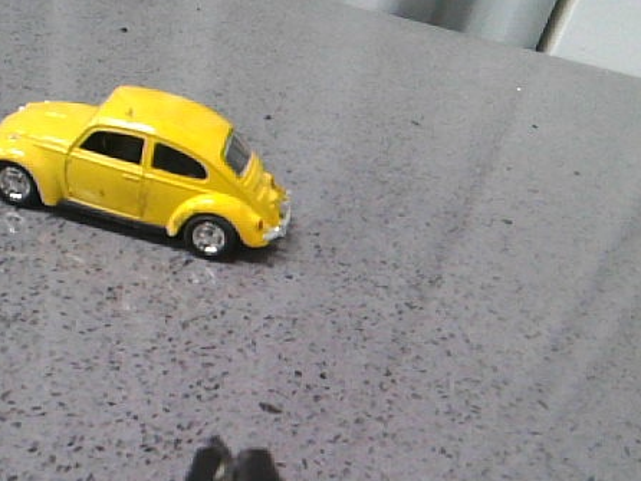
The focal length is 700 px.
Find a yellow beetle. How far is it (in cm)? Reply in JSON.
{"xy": [147, 155], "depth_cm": 23.2}
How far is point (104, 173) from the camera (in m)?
0.24
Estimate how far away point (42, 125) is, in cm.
24.1
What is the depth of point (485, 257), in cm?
28.7
